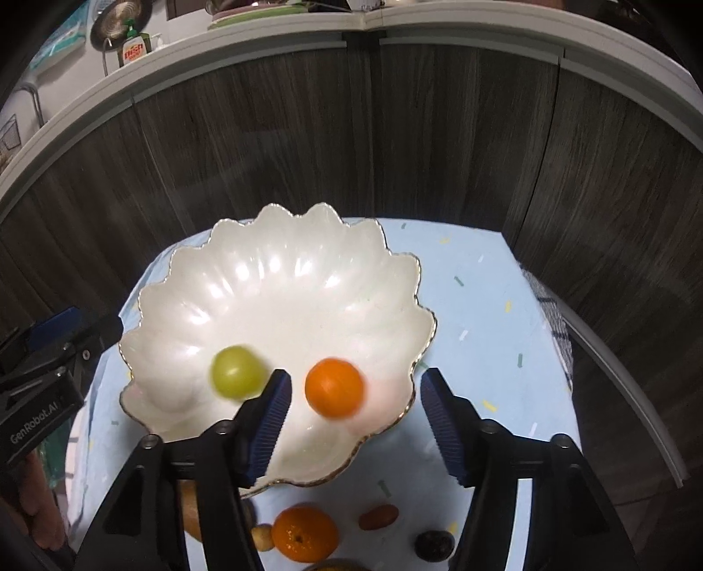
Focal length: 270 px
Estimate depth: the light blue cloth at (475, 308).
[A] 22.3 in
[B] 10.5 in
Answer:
B
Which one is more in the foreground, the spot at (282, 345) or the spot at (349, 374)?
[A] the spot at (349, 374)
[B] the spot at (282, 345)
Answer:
A
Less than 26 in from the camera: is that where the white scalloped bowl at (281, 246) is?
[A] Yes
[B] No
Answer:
A
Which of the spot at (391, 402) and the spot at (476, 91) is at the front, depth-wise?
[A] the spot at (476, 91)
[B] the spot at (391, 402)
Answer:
B
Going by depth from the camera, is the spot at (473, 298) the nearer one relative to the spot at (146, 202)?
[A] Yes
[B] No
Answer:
A
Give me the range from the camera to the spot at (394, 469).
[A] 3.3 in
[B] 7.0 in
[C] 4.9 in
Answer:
B
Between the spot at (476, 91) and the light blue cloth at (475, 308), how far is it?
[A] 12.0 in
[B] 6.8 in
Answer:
A
